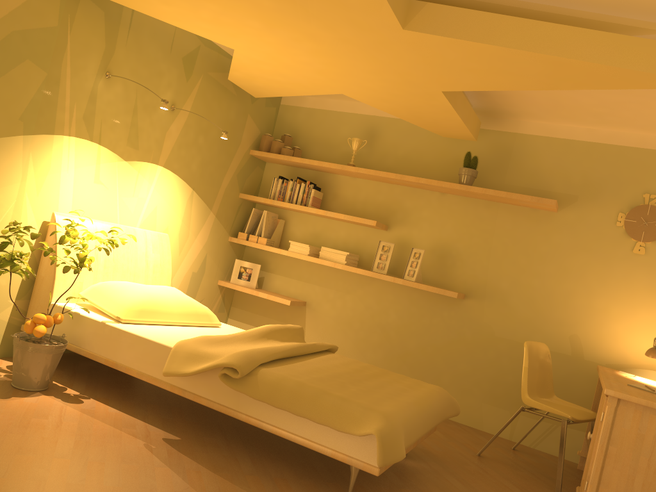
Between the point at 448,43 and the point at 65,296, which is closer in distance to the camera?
the point at 448,43

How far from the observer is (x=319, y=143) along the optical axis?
515 centimetres

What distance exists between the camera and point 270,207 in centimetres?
528

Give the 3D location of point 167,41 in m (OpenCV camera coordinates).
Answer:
(-1.11, -1.42, 3.93)

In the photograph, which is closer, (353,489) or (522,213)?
(353,489)

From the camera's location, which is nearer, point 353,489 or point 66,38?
point 353,489

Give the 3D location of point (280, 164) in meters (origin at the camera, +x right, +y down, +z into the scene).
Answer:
(-0.44, -0.75, 5.29)

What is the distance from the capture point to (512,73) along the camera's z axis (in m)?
2.92

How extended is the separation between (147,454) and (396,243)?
281 cm

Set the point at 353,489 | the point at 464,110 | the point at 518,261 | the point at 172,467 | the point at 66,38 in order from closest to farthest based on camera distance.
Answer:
the point at 172,467
the point at 353,489
the point at 66,38
the point at 464,110
the point at 518,261

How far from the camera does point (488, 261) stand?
4430 mm

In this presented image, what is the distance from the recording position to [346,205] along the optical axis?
4969 millimetres

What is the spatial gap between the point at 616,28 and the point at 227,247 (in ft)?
11.3

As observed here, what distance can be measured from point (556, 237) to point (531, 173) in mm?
525

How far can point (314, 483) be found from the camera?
8.48ft

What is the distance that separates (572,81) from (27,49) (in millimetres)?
2849

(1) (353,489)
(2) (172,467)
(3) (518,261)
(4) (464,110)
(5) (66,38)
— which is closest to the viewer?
(2) (172,467)

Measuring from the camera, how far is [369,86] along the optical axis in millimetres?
3691

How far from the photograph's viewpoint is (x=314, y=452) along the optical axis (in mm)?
2978

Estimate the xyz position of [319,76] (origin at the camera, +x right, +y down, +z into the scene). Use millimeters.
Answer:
(-53, -1116, 3743)

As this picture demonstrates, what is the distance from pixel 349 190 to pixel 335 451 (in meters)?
2.87

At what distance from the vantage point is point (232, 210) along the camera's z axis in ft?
16.5

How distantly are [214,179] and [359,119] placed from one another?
137 centimetres
